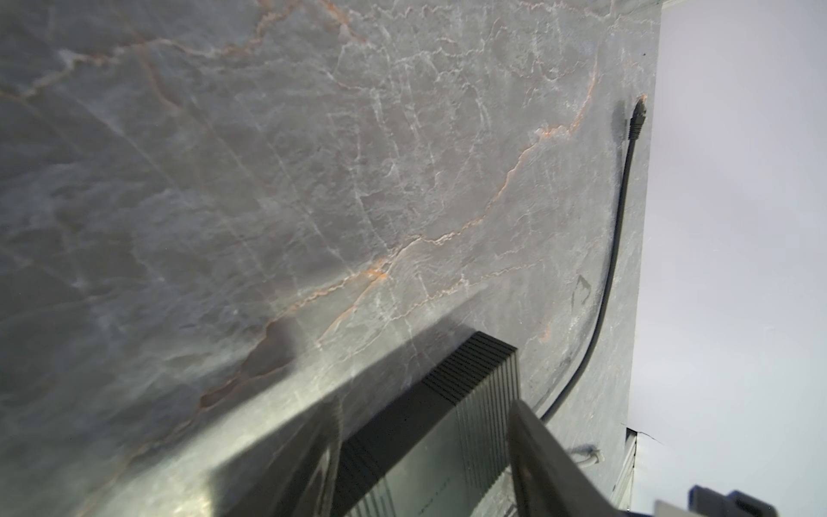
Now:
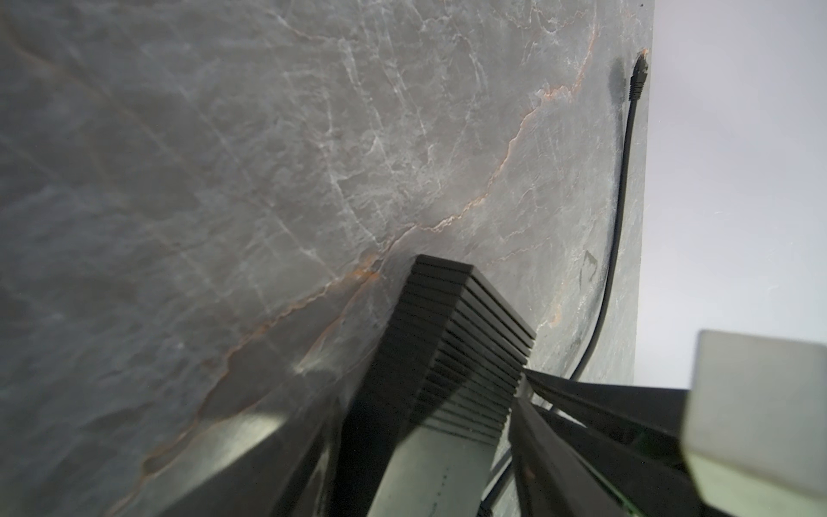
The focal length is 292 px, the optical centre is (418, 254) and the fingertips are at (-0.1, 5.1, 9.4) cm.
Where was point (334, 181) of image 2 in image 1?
[357, 197]
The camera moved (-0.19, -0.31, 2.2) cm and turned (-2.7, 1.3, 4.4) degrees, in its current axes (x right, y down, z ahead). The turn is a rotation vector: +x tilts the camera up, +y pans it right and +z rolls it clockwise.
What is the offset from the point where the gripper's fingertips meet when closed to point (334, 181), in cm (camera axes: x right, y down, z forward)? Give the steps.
Match in image 1: (357, 197)
Lens distortion: small
With the camera's turn undone = (357, 197) rotated by (2.7, -1.3, -4.4) degrees = (345, 187)
Parallax in x = 345 − 334 = 11 px
Pixels from centre = 345 − 418 = -73 px
Depth = (focal length × move right − pixels from centre × move ahead) ÷ parallax = (292 × (-0.19) − (-73) × 2.2) ÷ 11 = (-55.48 − (-160.6)) ÷ 11 = 105.12 ÷ 11 = 9.6 cm
Right of the camera = (x − centre x) × depth ÷ focal length = (334 − 418) × 9.6 ÷ 292 = -2.8 cm
Down from the camera = (y − centre y) × depth ÷ focal length = (181 − 254) × 9.6 ÷ 292 = -2.4 cm
Offset = (right, down, depth) − fingertips = (-2.8, -2.4, 9.6) − (-0.1, 5.1, 9.4) = (-2.7, -7.5, 0.2) cm
Between the fingers? no
